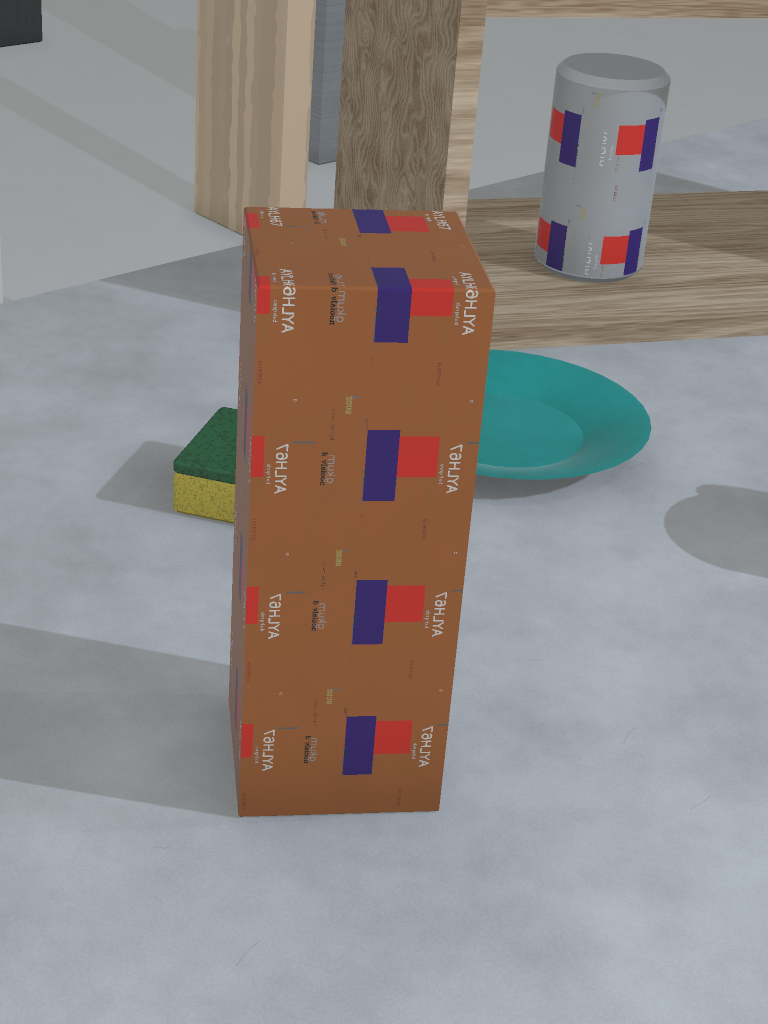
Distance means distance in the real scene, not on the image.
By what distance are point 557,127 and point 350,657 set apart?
517mm

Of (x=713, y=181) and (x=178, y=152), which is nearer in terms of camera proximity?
(x=713, y=181)

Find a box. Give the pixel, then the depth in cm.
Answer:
(352,503), 53.0 cm

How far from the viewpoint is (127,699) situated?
2.104 ft

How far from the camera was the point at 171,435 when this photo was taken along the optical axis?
83.3cm

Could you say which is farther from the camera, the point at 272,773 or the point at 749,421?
the point at 749,421

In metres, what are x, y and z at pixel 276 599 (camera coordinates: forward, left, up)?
(0.544, 0.034, -0.028)

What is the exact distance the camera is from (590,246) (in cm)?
99.9

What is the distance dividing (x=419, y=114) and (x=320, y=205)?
219.3 cm

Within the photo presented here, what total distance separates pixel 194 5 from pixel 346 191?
3.477 metres

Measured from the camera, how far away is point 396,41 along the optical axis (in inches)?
37.43

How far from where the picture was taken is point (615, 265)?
1007 millimetres

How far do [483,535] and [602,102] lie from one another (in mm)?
317

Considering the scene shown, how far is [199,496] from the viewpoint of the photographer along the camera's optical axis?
2.486 ft

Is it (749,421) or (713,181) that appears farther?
(713,181)

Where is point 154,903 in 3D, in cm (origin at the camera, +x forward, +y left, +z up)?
(54.7, 7.4, -12.6)

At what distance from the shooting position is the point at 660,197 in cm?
116.2

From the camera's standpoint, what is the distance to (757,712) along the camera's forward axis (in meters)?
0.663
